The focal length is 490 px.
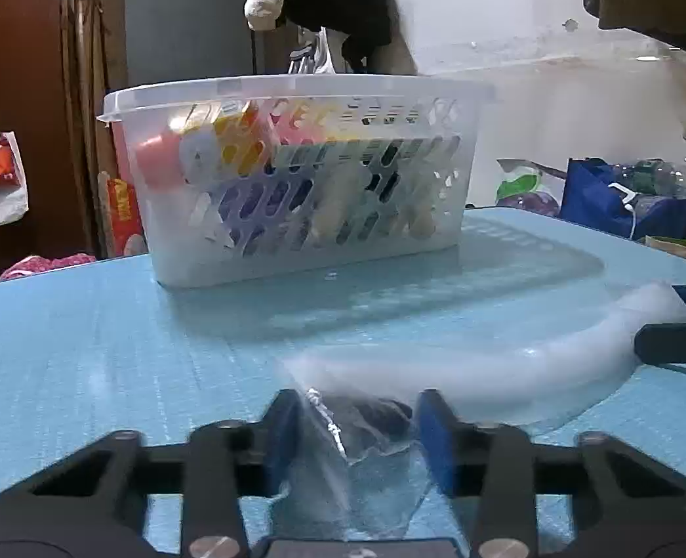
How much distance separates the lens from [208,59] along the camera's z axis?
2.57 metres

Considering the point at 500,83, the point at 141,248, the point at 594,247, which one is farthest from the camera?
the point at 141,248

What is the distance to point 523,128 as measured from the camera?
107.2cm

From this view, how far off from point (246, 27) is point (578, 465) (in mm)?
3038

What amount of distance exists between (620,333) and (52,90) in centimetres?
253.2

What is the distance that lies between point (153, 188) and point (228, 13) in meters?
2.77

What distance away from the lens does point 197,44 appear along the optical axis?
2.51 m

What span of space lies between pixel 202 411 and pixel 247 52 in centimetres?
291.2

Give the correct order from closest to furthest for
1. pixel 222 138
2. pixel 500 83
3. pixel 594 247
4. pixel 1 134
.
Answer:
pixel 222 138 < pixel 594 247 < pixel 500 83 < pixel 1 134

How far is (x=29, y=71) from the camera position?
1.87 meters

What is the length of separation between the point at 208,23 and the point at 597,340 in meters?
2.89

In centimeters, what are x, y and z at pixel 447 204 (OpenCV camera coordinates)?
(8.2, -5.9, 37.7)

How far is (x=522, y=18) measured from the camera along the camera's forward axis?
0.98 meters

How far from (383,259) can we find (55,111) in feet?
7.62

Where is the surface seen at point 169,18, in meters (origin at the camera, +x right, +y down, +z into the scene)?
(-0.994, -1.487, 2.379)

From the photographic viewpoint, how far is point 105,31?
237.2 centimetres

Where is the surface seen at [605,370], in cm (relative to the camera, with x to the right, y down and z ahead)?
(11.7, 4.0, 19.4)

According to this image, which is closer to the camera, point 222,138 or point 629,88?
point 222,138

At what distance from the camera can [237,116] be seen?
0.28m

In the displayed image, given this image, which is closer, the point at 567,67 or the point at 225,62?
the point at 567,67

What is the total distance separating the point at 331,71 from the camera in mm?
1544

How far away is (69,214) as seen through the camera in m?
2.15

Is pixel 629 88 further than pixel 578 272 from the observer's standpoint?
Yes
